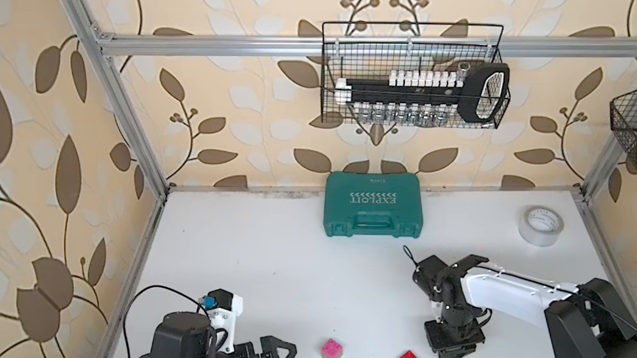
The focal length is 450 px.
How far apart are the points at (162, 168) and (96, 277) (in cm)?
36.6
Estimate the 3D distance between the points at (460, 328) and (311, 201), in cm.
55.8
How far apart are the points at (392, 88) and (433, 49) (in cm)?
16.8
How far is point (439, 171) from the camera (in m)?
1.227
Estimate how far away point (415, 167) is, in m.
1.212
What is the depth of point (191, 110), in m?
1.079
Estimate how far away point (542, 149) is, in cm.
116.4
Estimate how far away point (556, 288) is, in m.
0.572
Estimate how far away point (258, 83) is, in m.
1.011
